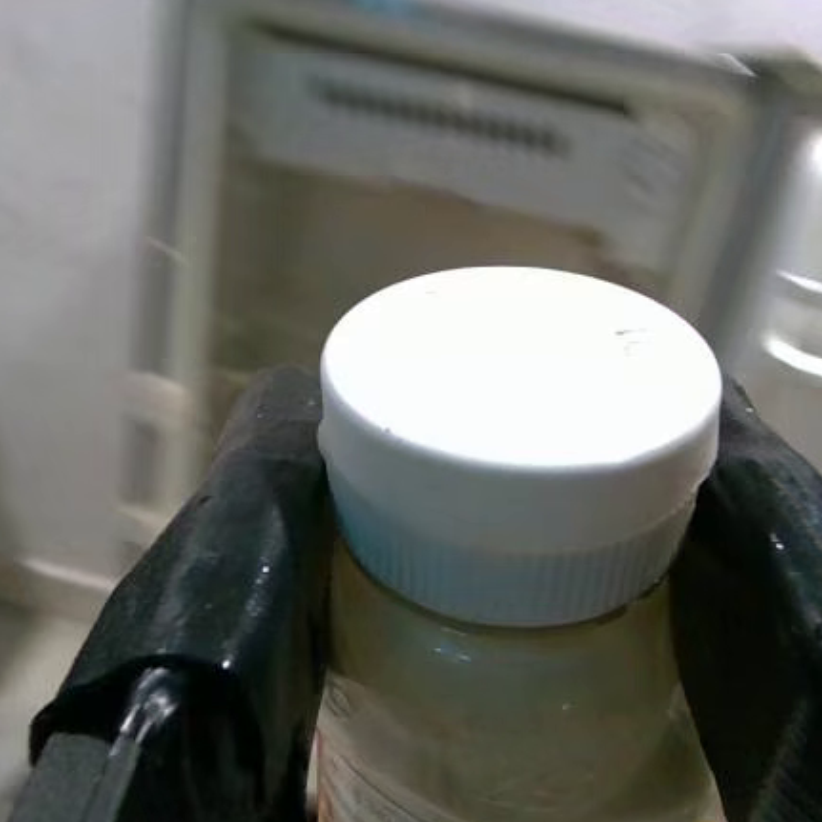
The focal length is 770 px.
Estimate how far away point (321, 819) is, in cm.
9.0
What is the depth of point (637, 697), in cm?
7.4
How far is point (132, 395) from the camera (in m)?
0.584
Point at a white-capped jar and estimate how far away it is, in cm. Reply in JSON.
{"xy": [519, 431], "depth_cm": 6.0}
